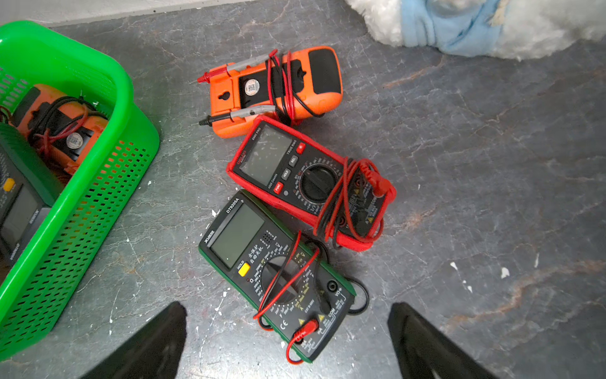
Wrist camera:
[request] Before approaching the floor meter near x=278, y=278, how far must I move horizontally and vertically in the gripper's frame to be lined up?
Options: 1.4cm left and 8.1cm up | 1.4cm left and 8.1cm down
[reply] 1.4cm left and 8.1cm down
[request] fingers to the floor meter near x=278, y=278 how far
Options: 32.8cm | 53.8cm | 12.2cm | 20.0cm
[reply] 12.2cm
